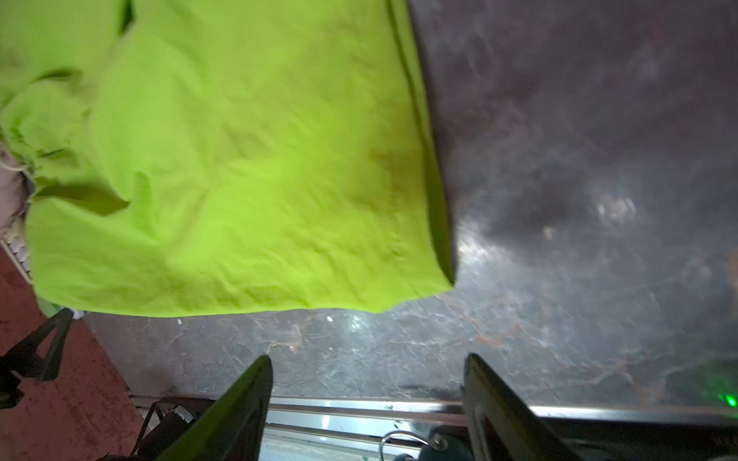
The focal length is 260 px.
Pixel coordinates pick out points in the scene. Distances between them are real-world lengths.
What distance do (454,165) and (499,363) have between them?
11.7cm

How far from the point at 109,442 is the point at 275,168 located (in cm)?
82.2

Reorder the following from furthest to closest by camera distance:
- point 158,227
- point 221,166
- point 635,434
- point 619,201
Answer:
point 158,227
point 221,166
point 635,434
point 619,201

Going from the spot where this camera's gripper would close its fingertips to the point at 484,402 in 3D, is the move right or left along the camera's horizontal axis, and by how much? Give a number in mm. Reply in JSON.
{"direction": "right", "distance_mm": 38}

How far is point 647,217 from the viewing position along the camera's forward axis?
0.11 meters

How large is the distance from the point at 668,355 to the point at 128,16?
363mm

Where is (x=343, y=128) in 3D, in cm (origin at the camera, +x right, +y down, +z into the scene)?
(-1.2, -5.1, 14.7)

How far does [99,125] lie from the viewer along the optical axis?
8.51 inches

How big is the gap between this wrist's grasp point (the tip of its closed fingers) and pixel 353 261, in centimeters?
7.8

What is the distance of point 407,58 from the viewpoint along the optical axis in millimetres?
123

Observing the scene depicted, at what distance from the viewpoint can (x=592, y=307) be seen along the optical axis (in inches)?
4.99

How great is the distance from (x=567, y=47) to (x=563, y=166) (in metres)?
0.04

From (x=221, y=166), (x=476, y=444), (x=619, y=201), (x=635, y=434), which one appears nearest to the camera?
(x=476, y=444)

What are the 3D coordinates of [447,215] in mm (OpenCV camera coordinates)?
(45, -4, 141)

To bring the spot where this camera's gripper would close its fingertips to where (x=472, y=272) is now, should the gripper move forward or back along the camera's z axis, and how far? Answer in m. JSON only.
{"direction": "forward", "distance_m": 0.051}

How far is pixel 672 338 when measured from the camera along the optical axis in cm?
11.7

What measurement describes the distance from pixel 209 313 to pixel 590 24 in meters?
0.31

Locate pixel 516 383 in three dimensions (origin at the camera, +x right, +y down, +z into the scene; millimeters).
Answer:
(92, 91, 157)

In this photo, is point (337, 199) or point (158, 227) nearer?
point (337, 199)

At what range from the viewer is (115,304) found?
282 millimetres

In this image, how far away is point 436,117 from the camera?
0.417 ft

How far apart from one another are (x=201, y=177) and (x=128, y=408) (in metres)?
0.73

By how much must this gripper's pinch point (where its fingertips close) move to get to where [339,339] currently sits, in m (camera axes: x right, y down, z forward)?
(-0.019, 0.038, 0.116)

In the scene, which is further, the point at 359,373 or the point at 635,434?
the point at 359,373

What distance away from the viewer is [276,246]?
0.658 ft

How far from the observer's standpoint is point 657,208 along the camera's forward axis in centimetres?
10.5
